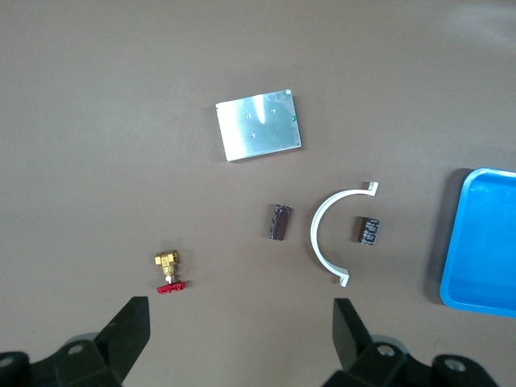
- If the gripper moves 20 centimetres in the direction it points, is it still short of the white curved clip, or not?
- yes
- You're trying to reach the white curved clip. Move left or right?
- right
